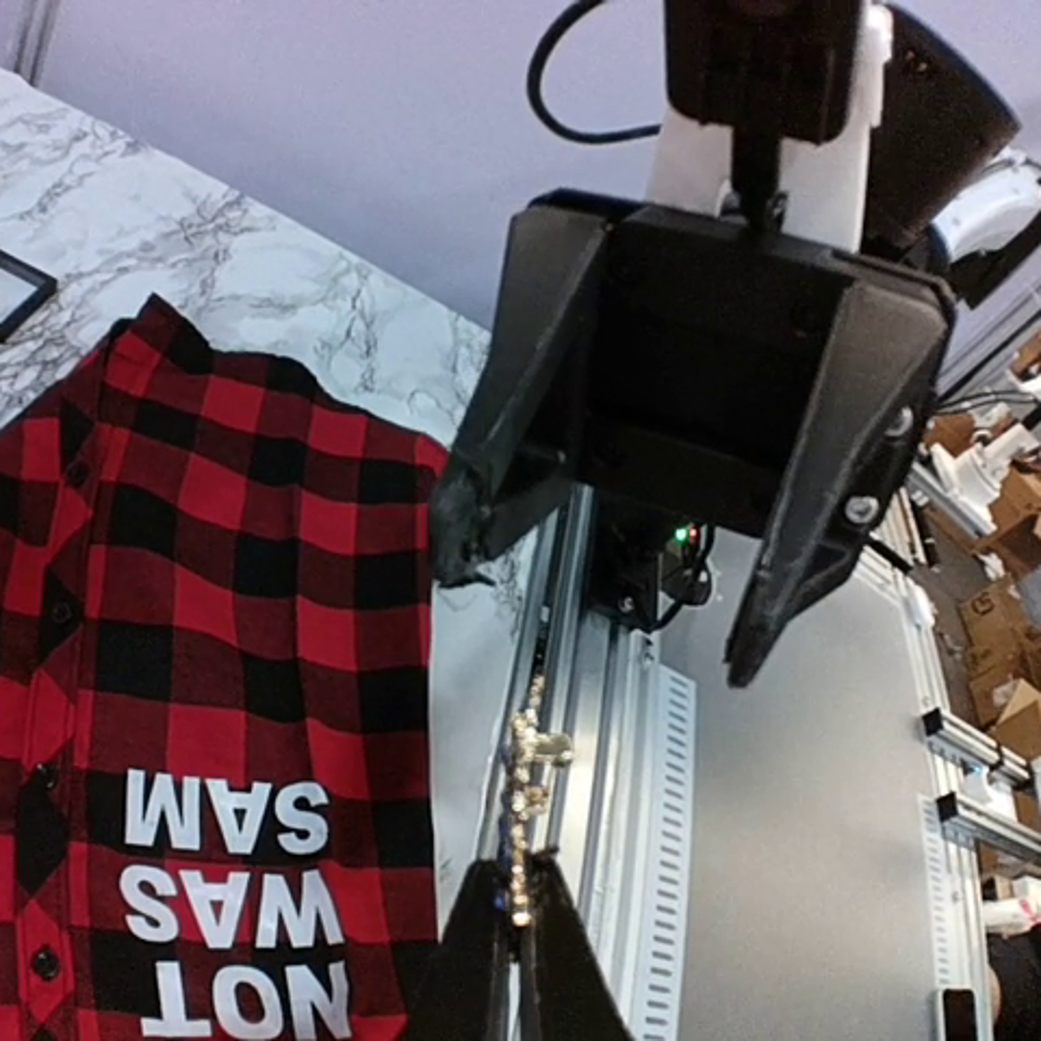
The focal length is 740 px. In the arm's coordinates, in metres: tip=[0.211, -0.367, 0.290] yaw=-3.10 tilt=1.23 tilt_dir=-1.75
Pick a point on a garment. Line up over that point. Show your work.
Garment: pixel (129, 684)
Where the gripper would land: (195, 974)
Offset right in the picture ≈ -0.057 m
Offset up in the picture ≈ 0.127 m
Picture right, in the arm's axes = (cos(yaw), sin(yaw)) = (cos(-3.10), sin(-3.10)) = (-0.999, -0.042)
Picture up, in the arm's axes = (-sin(yaw), cos(yaw)) = (0.042, -0.999)
Move = offset right × picture right + offset up × picture up = -0.057 × (-0.999, -0.042) + 0.127 × (0.042, -0.999) = (0.062, -0.124) m
New position = tip + move = (0.211, -0.367) + (0.062, -0.124) = (0.273, -0.491) m
Length of the move = √(0.062² + (-0.124)²) = 0.139 m
Lined up before moving (within 0.02 m)? 0.139 ≥ 0.02, so no
